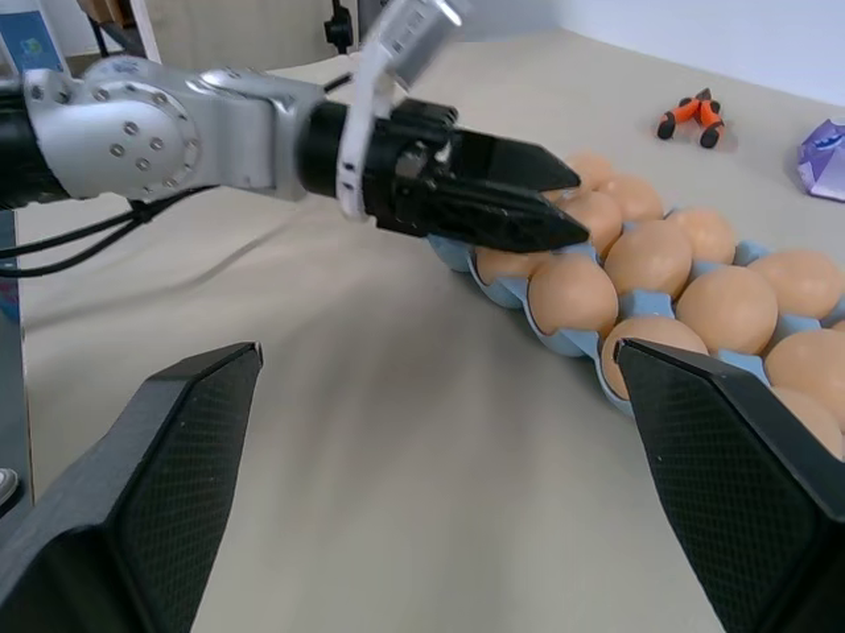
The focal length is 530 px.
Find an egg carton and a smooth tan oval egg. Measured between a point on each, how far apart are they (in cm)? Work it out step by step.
Egg carton: pixel (508, 290), depth ≈ 26.5 cm
Smooth tan oval egg: pixel (571, 290), depth ≈ 24.2 cm
Difference in the image plane ≈ 2.5 cm
Depth difference = 26.5 - 24.2 = 2.3 cm
Total distance = sqrt(difference in the image plane^2 + depth difference^2) = sqrt(2.5^2 + 2.3^2) = 3.4 cm
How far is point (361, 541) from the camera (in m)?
0.195
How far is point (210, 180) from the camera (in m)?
0.243
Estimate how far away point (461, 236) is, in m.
0.231
